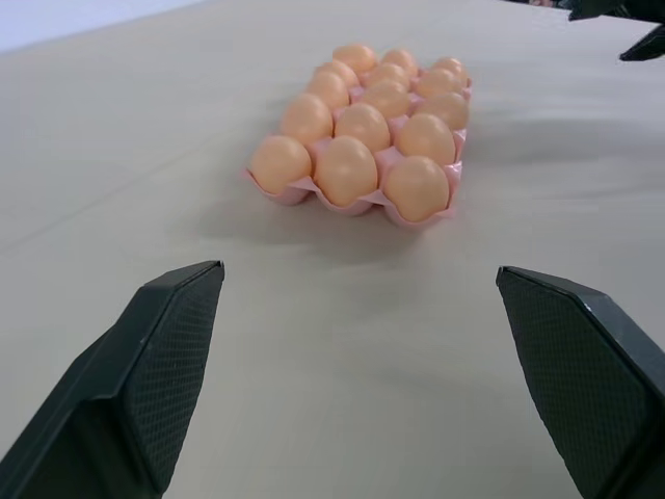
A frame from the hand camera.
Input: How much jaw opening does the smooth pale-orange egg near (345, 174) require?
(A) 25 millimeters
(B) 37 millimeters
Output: B
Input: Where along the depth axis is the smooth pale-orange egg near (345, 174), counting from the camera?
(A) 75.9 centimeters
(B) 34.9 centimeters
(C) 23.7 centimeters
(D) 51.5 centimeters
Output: C
